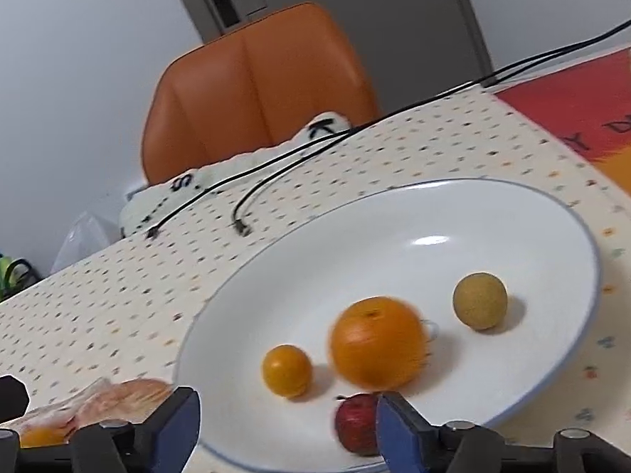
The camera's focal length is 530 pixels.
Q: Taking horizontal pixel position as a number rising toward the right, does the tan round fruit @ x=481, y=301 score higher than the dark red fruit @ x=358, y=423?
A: Yes.
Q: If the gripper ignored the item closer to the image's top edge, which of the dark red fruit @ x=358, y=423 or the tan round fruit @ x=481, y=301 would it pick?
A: The dark red fruit.
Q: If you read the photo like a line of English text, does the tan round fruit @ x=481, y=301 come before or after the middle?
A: After.
